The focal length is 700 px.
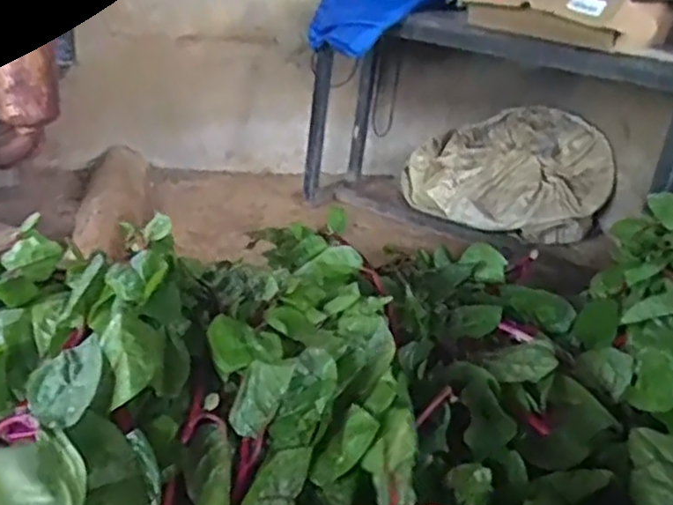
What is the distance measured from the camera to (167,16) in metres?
1.518

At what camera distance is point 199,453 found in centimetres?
53.2

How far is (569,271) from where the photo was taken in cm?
125.4

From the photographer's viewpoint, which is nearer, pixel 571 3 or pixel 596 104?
pixel 571 3

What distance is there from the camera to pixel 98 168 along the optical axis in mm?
1545

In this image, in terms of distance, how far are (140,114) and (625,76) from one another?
104.4 centimetres

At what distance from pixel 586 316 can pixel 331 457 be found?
14.42 inches

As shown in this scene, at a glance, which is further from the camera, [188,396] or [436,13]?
[436,13]

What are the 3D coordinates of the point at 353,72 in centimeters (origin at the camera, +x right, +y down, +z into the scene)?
(3.8, -39.5, 153.6)

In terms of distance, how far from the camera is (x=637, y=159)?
1.481 metres

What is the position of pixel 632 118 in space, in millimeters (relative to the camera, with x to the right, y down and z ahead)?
(612, -277, 1454)

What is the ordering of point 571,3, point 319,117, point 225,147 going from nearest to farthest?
1. point 571,3
2. point 319,117
3. point 225,147

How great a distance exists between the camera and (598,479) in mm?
635

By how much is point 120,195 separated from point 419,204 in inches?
24.95

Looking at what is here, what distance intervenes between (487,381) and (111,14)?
1.232 m

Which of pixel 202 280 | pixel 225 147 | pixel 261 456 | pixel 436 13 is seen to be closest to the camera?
pixel 261 456

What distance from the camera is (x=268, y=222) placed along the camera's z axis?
1.476 m

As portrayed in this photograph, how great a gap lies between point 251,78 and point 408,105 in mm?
378

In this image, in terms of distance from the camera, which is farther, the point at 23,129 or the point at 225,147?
the point at 225,147

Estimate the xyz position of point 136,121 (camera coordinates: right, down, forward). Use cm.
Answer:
(-46.4, -30.5, 162.3)

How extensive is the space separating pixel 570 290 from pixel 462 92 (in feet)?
2.059

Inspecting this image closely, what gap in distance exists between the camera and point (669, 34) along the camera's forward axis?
121.1cm

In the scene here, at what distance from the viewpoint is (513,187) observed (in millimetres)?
1486
